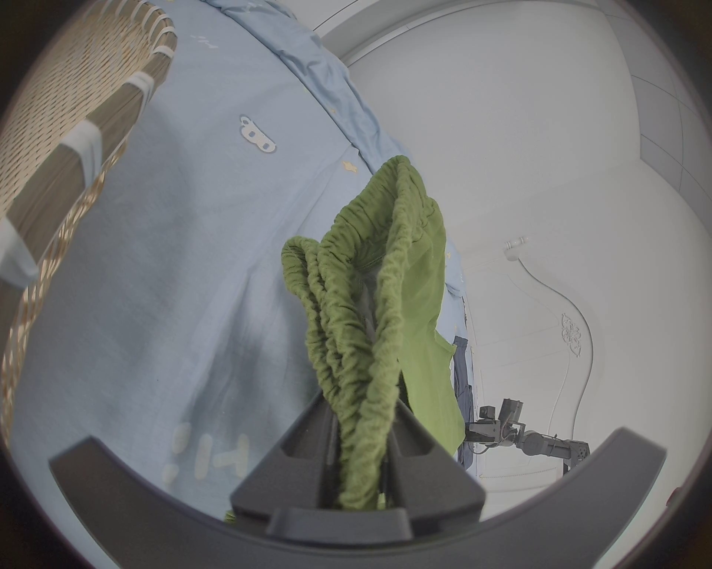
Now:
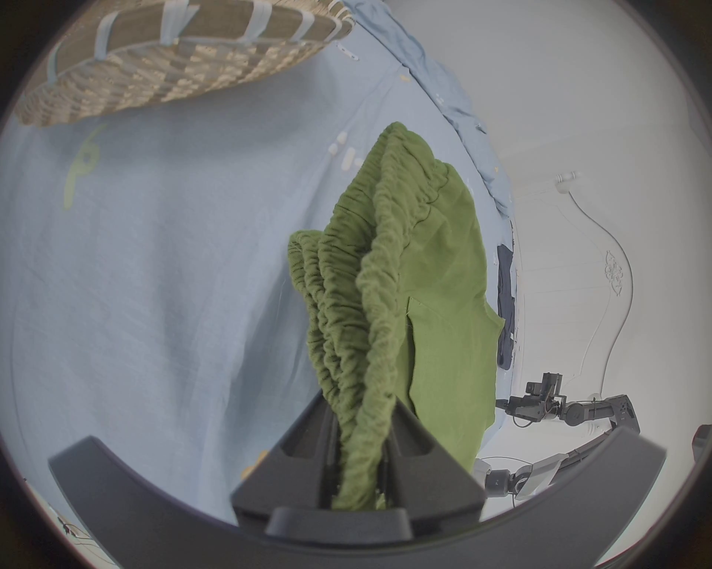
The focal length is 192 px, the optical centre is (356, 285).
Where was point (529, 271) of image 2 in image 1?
[484, 346]
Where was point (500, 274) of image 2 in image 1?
[456, 376]
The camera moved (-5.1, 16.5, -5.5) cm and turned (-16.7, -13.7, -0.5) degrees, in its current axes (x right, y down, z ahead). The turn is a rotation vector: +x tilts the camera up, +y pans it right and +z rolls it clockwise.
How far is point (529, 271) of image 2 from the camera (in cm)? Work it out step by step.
Match in image 1: (484, 346)
Lens distortion: too large to triangulate
Estimated depth ≈ 81.7 cm
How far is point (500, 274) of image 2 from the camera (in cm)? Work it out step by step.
Match in image 1: (456, 376)
Lens distortion: too large to triangulate
Estimated depth ≈ 52.9 cm
